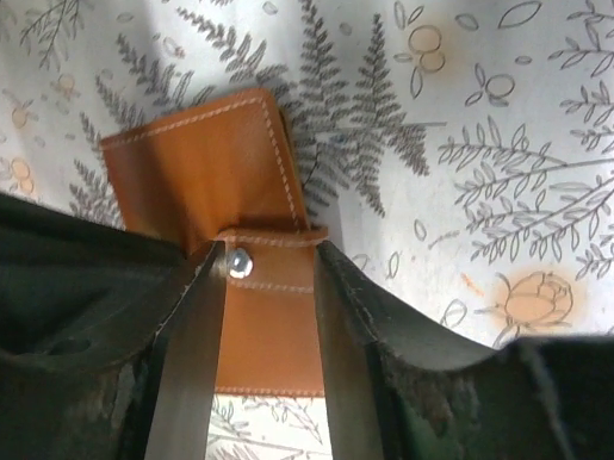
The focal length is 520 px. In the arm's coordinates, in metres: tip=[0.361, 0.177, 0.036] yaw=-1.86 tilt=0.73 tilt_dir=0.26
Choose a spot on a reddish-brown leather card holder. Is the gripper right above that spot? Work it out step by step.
Reddish-brown leather card holder: at (200, 166)
Spot straight below the gripper: (286, 237)
Error right in the image ≈ -0.030 m
Error up in the image ≈ 0.020 m
Image right, in the arm's axes = (cos(yaw), sin(yaw)) = (cos(-1.86), sin(-1.86)) = (-0.285, -0.958)
Image up, in the arm's axes = (-sin(yaw), cos(yaw)) = (0.958, -0.285)
Move = error right · image right + error up · image up = -0.030 · (-0.285, -0.958) + 0.020 · (0.958, -0.285) = (0.028, 0.023) m
Goal = tip + move = (0.361, 0.177) + (0.028, 0.023) = (0.389, 0.200) m
Distance to move = √(0.028² + 0.023²) = 0.036 m
Lined up (within 0.02 m)? 0.036 ≥ 0.02, so no
